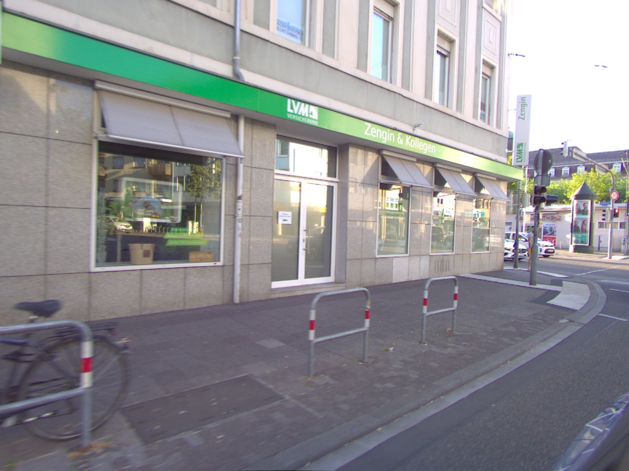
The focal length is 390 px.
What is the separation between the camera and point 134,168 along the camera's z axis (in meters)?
10.1

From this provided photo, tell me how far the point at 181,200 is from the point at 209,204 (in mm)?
653

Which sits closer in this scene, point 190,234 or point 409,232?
point 190,234

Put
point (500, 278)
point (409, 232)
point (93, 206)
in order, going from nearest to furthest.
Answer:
point (93, 206)
point (409, 232)
point (500, 278)

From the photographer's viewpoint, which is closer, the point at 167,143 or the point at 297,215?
the point at 167,143

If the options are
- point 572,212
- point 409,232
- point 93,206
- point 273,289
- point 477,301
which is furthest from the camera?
point 572,212

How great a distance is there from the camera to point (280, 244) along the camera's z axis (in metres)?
8.09

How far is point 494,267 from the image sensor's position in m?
14.5

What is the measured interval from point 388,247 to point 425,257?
64.6 inches

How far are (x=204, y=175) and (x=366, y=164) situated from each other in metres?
3.98

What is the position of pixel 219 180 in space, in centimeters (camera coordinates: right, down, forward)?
(-171, -95, 688)

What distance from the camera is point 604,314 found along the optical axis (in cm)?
756

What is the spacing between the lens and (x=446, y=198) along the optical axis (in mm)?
12804

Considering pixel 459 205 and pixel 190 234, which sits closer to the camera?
pixel 190 234

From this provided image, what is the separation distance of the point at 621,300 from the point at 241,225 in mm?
8506

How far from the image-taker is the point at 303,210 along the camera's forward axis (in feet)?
27.9

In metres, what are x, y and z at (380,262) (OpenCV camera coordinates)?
(1.62, 0.65, 9.85)

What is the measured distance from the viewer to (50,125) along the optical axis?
4847 millimetres

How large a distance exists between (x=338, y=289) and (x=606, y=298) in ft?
19.9

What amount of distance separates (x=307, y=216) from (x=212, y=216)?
7.63 ft

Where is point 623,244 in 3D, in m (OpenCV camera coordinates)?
(26.27, 0.72, 35.45)

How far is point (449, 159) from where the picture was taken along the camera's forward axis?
36.9 feet

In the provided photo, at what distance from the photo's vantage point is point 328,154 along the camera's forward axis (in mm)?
9362
